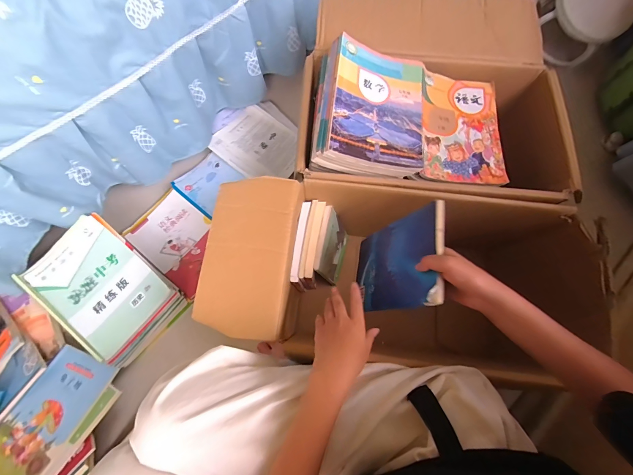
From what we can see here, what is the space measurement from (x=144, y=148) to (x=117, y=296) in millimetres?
363

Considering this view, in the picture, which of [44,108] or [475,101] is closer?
[44,108]

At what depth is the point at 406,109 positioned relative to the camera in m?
0.579

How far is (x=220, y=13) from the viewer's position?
2.061ft

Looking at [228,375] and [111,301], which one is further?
[111,301]

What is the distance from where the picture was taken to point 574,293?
54.9cm

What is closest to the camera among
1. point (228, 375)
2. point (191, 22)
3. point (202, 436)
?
point (202, 436)

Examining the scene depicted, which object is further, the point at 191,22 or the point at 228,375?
the point at 191,22

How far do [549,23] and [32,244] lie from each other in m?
1.651

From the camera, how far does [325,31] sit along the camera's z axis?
2.062 feet

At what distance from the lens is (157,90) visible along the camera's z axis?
64.3cm

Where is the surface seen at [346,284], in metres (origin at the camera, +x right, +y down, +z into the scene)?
(0.083, 0.130, 0.792)

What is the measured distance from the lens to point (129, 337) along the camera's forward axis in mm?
637

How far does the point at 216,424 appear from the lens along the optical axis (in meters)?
0.330

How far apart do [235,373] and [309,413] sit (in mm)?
144

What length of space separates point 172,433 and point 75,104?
0.600m

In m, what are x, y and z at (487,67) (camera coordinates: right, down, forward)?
(0.388, -0.385, 0.645)

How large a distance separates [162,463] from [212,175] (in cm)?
70.8

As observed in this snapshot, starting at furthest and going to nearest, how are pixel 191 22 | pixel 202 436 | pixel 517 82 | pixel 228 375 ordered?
pixel 517 82, pixel 191 22, pixel 228 375, pixel 202 436

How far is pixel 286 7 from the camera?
0.719 m

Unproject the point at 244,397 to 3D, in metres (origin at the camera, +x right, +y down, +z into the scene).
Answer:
(-0.090, 0.199, 0.354)

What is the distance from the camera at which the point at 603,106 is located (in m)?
0.923

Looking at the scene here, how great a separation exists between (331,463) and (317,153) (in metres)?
0.471
